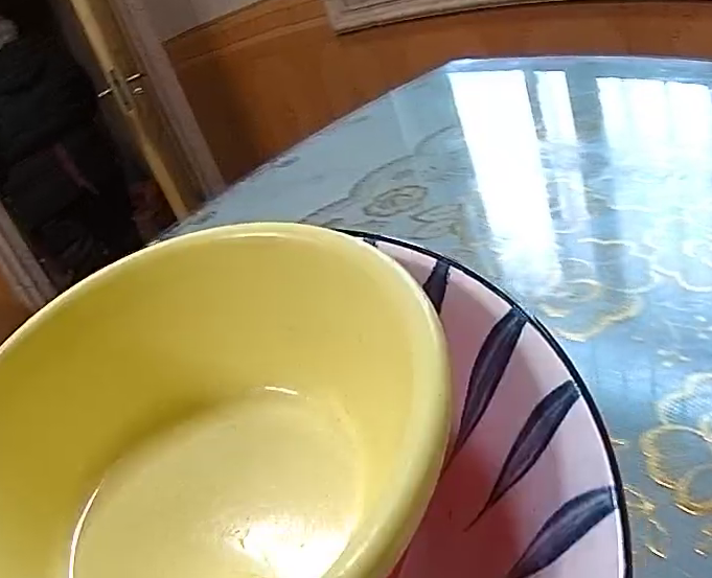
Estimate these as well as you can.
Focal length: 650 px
what's the real distance point (139,113) to point (234,134)
Tell me briefly. -> The distance separating point (139,113) and point (234,134) is roughly 67.6 centimeters.
Please give distance of point (669,500) from point (528,541). Tell me briefly. -> Measured in 3D, the distance from point (669,500) to point (528,541) is 15.7 centimeters.
what depth is point (234,134) at
Tell me briefly. -> From the lens, point (234,134) is about 270.2 centimeters away.
which one closer to camera, point (160,90) or point (528,541)? Tell me briefly. -> Of point (160,90) and point (528,541), the one in front from the camera's view is point (528,541).
